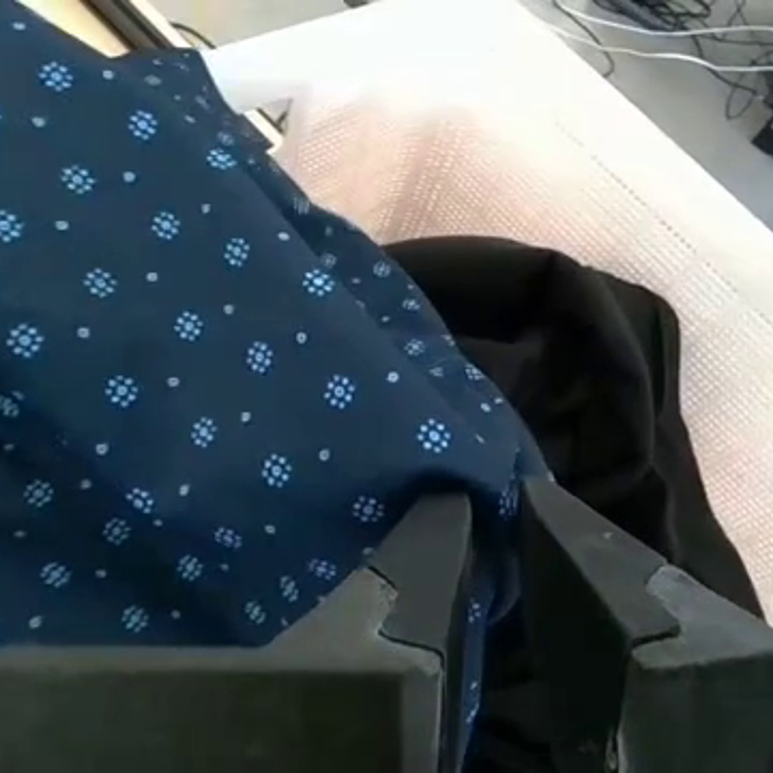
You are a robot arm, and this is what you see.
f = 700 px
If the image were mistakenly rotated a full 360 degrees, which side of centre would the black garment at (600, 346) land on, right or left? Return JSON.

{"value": "right"}

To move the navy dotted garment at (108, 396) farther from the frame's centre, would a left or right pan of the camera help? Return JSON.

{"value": "right"}

